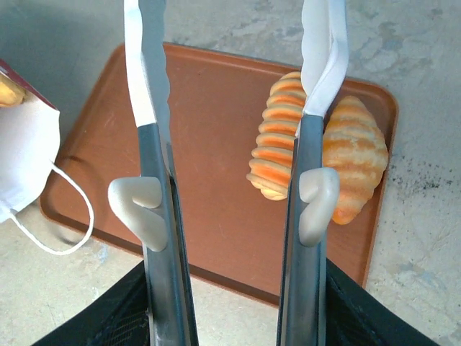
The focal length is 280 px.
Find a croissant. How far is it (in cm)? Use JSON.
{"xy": [354, 144], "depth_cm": 27.0}
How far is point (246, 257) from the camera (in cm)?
29.7
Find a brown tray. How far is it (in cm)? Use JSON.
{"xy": [234, 227], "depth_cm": 30.8}
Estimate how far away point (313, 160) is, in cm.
8.0
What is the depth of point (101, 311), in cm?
6.1
